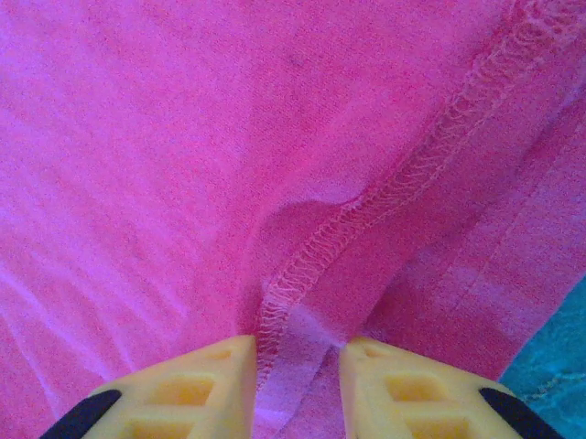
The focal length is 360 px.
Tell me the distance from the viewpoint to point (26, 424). About 18.8 cm.
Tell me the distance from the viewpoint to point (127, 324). About 14.2 cm.
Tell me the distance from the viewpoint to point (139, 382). About 6.6 cm.
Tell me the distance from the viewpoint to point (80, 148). About 14.0 cm.
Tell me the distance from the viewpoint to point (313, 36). About 9.2 cm.
